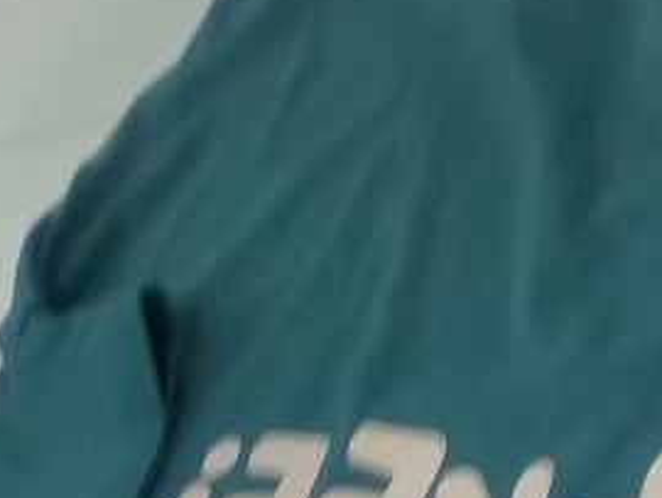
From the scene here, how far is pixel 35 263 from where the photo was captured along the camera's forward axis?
56.9 cm

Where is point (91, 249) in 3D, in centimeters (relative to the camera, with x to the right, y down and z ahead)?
(-9.4, 0.0, 58.0)

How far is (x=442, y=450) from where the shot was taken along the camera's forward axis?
0.39 m

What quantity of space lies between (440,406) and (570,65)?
5.20 inches

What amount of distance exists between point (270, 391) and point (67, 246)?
0.16 meters

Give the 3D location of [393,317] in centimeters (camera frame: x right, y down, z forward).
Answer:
(1.8, 2.0, 43.8)

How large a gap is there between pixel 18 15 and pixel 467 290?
540mm

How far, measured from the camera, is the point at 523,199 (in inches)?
17.15

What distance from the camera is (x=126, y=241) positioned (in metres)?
0.57

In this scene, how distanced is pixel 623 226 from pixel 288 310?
120 millimetres

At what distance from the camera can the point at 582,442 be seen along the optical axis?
1.174 feet

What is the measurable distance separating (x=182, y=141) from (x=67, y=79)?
182 millimetres

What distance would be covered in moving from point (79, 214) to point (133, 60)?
152mm

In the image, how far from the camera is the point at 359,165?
510 millimetres

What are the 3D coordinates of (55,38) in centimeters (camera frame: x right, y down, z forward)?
(-15.4, -11.8, 81.9)

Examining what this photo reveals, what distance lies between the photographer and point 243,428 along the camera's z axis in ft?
1.46

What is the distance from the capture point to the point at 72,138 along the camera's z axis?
0.70 meters

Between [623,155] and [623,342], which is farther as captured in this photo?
[623,155]

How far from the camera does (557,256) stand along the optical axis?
410 mm
